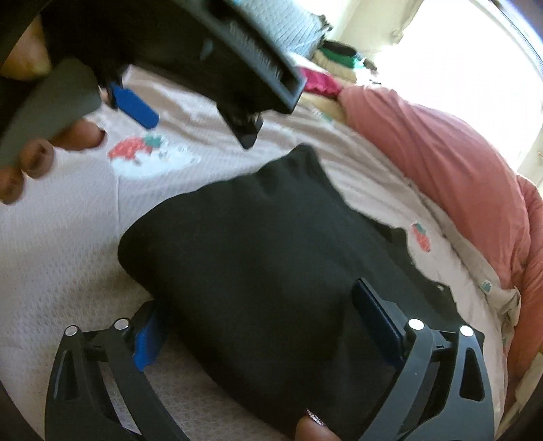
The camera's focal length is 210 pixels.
Operator: Let me know the depth of the folded black garment at (x=265, y=258).
Options: 34.2 centimeters | 59.5 centimeters | 19.6 centimeters | 11.3 centimeters
Robot: 11.3 centimeters
Operator: how far the folded black garment at (x=265, y=258) from point (x=305, y=52)
Options: 169.7 centimeters | 597.1 centimeters | 318.3 centimeters | 90.5 centimeters
Robot: 169.7 centimeters
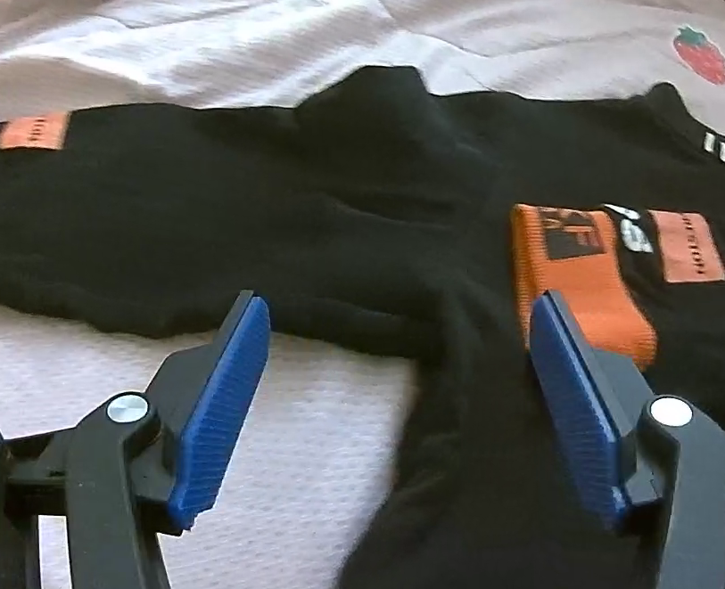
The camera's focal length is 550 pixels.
Operator: Let me know the depth of point (x=661, y=274).
Options: 94.7 centimeters | 24.9 centimeters | 48.6 centimeters
Robot: 24.9 centimeters
Operator: how far point (x=350, y=207) from point (x=132, y=372)
Options: 1.4 centimeters | 5.8 centimeters | 12.0 centimeters | 2.8 centimeters
Robot: 12.0 centimeters
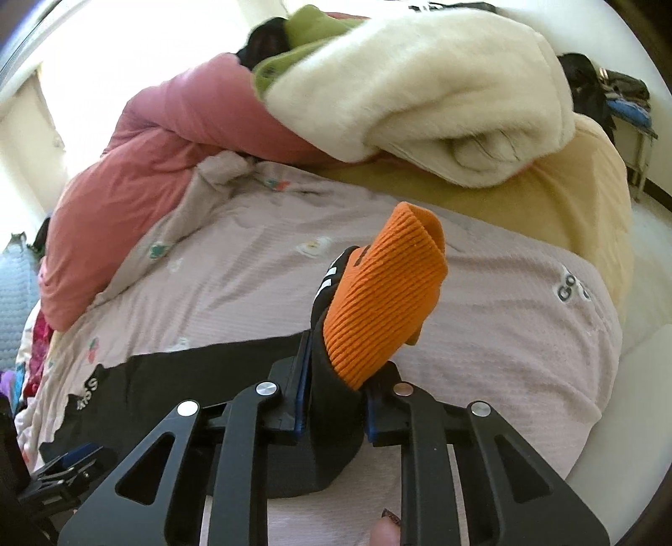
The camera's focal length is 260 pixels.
Operator: Let me know the depth of the red-pink duvet at (x=139, y=168).
Options: 36.3 centimeters | 22.1 centimeters
Robot: 36.3 centimeters
Operator: how far the rolled cream fleece blanket at (x=441, y=97) from the red-pink duvet at (x=139, y=168)
Options: 32.0 centimeters | 51.6 centimeters | 19.8 centimeters
Robot: 51.6 centimeters
